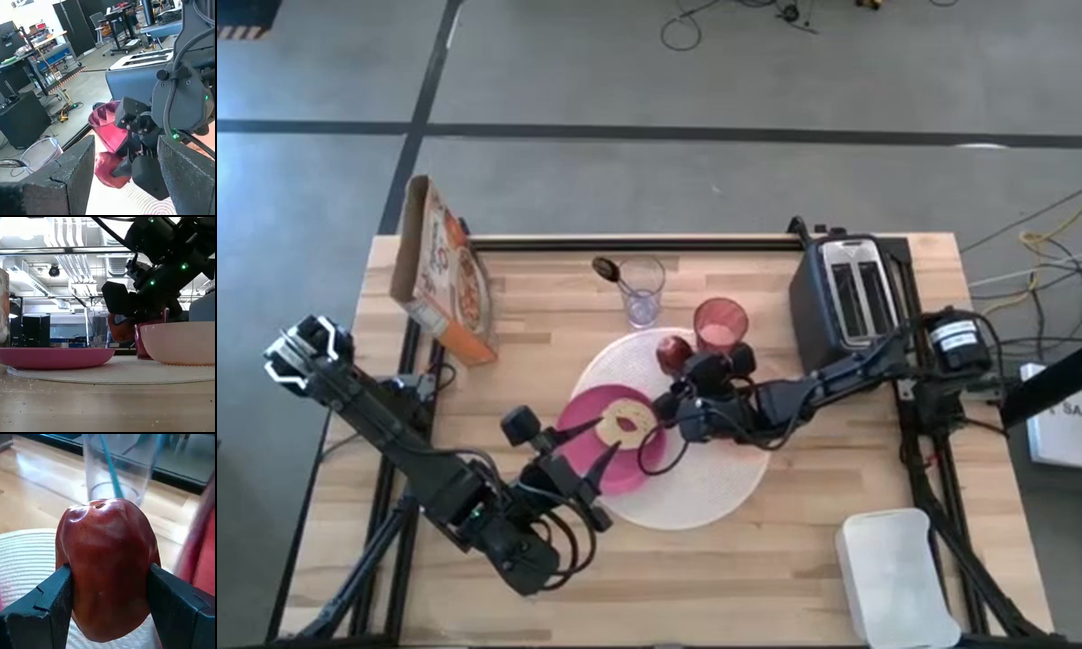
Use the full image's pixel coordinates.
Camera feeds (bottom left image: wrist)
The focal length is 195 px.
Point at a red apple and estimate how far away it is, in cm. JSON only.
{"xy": [107, 568], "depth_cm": 9.1}
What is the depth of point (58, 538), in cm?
10.8
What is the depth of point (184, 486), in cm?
33.6
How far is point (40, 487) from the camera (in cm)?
33.0
